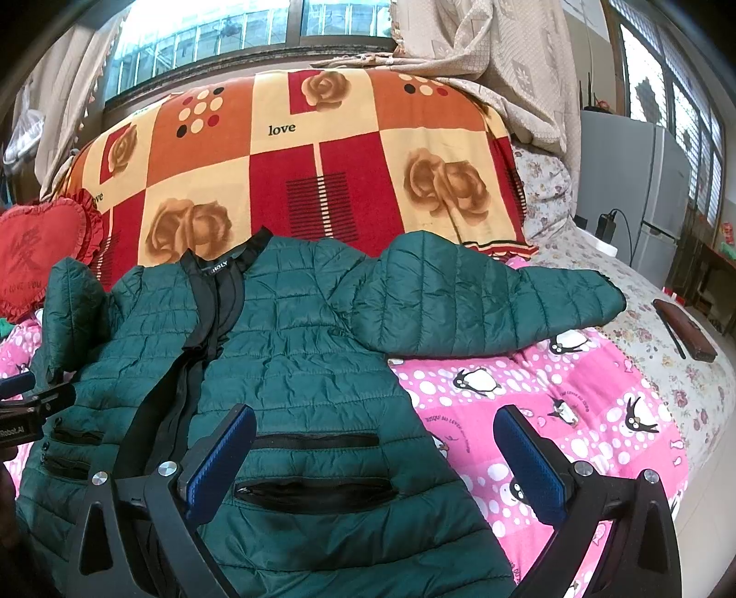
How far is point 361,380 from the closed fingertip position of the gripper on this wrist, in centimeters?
14.7

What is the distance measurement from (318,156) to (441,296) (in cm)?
36.5

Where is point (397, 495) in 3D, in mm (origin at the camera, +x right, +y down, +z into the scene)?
(18, 115, 169)

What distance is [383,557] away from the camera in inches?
5.05

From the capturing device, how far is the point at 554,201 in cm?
57.9

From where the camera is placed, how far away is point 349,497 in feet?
0.541

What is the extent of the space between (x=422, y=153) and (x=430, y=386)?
454 mm

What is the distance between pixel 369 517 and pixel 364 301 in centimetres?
25.3

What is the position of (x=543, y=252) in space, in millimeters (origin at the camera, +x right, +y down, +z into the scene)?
(376, -160, 520)

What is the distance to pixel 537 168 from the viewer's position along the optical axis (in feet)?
1.822

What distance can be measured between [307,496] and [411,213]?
1.568 feet

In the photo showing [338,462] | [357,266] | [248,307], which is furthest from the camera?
[357,266]

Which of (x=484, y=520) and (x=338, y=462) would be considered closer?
(x=484, y=520)

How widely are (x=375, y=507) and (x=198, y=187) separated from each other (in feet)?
1.937

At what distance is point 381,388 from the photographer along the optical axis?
0.862 ft

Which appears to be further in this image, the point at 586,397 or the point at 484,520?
the point at 586,397

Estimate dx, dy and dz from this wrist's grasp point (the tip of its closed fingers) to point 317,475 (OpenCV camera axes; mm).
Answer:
(-39, 69, 50)

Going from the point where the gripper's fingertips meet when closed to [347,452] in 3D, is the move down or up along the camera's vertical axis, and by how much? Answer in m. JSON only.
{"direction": "down", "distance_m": 0.059}

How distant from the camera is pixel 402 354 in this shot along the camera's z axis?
1.106ft

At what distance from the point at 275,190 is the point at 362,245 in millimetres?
197

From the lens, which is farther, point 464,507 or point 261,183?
point 261,183

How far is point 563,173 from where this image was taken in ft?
1.865

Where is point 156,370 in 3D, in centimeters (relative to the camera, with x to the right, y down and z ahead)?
(-24.9, 5.2, 25.9)

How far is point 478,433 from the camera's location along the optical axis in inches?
9.62

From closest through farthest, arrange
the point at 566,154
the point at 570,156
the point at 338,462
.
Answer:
the point at 338,462 → the point at 566,154 → the point at 570,156

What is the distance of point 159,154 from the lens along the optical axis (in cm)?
40.8

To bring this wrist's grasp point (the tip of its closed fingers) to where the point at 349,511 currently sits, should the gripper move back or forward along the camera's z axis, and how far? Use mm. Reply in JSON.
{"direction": "forward", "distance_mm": 26}
